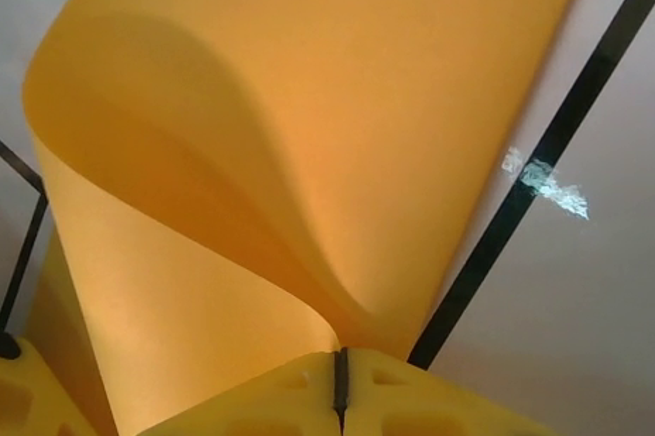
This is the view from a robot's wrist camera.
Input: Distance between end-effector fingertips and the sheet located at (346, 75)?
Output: My estimate: 5.3 cm.
